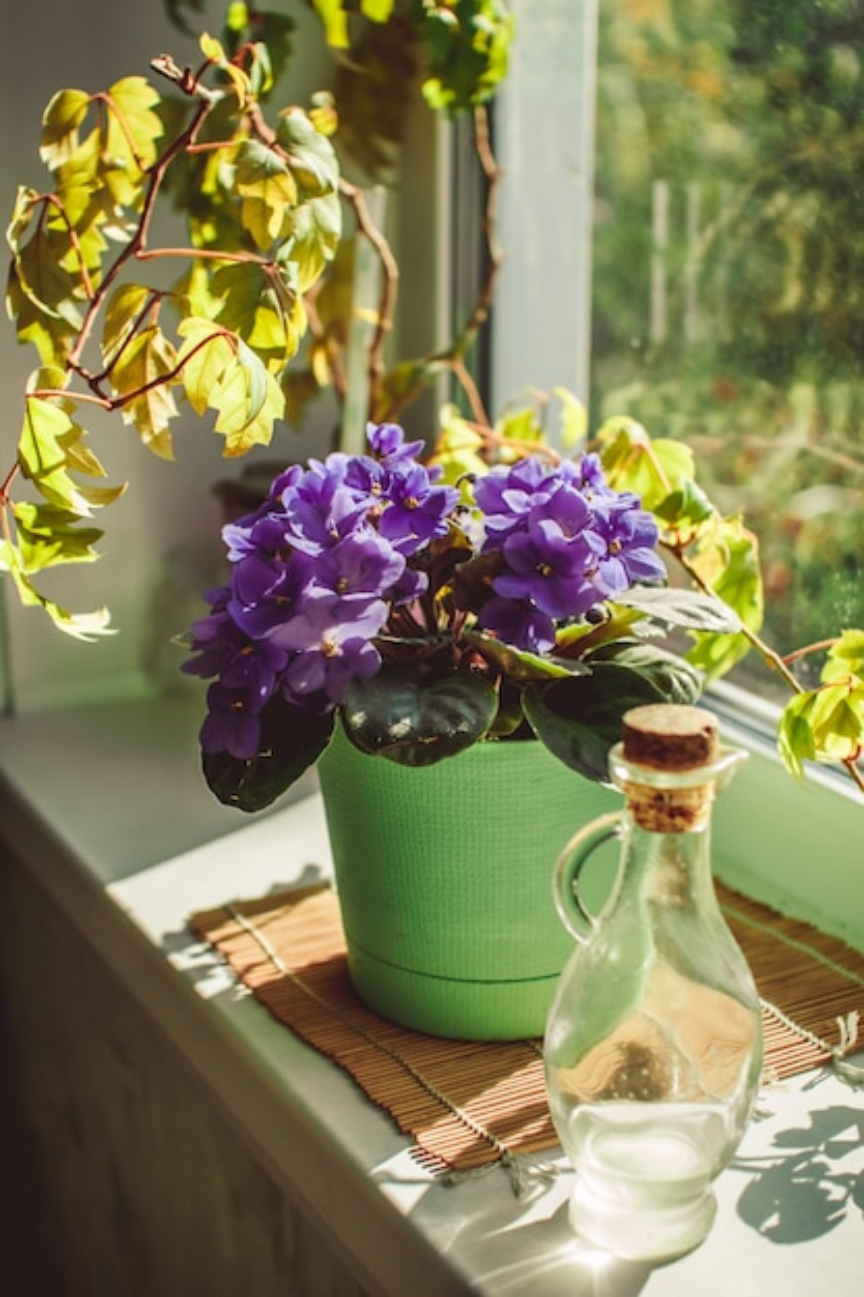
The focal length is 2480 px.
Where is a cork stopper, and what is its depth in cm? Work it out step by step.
Location: (670, 757)
Edge pixels: (670, 703), (670, 831)
Size in pixels = 831 - 703 = 128 px
Real size ≈ 4.1 cm
Depth = focal length · real size / size in pixels = 2480 · 4.1 / 128 = 79.4 cm
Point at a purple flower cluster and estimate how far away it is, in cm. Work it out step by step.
Location: (371, 570)
Edge pixels: (193, 637), (637, 500)
Size in pixels = √((637 - 193)² + (637 - 500)²) = 465 px
Real size ≈ 16.3 cm
Depth = focal length · real size / size in pixels = 2480 · 16.3 / 465 = 86.9 cm
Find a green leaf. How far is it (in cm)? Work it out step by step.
Location: (603, 705)
Edge pixels: (539, 738), (684, 664)
Size in pixels = √((684 - 539)² + (738 - 664)²) = 163 px
Real size ≈ 5.8 cm
Depth = focal length · real size / size in pixels = 2480 · 5.8 / 163 = 88.2 cm
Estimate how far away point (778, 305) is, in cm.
112.3
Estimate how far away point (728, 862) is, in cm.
111.0
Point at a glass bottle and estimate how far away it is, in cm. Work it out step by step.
Location: (653, 1003)
Edge pixels: (641, 1256), (666, 705)
Size in pixels = √((666 - 641)² + (1256 - 705)²) = 552 px
Real size ≈ 18.3 cm
Depth = focal length · real size / size in pixels = 2480 · 18.3 / 552 = 82.2 cm
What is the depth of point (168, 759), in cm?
123.6
